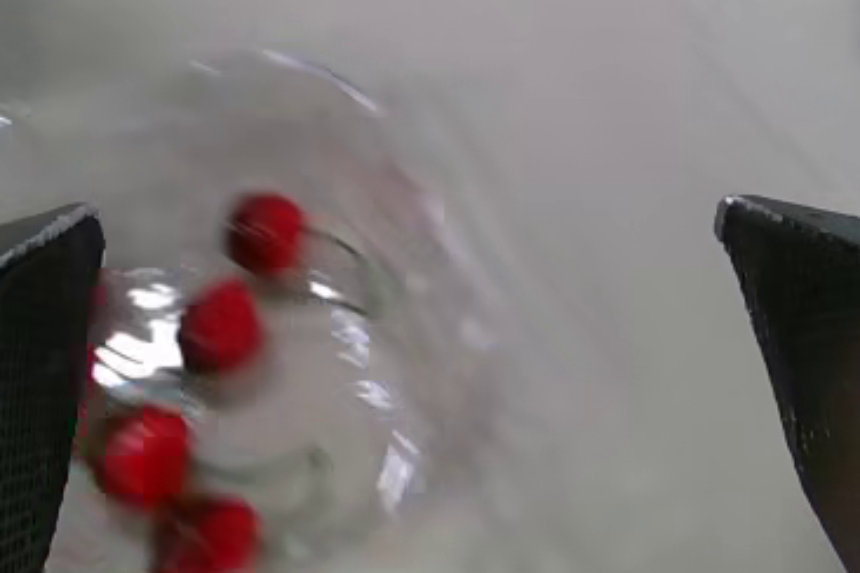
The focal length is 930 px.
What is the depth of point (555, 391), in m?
0.305
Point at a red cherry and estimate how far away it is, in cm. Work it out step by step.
Pixel: (207, 536)
Endpoints: (154, 558), (257, 520)
Size in the image = √((257 − 154)² + (558 − 520)²) = 110 px
Physical size ≈ 3.2 cm
Depth = focal length × physical size / size in the image = 930 × 3.2 / 110 = 27.1 cm
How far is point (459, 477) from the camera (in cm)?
28.4
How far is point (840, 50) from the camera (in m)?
0.416
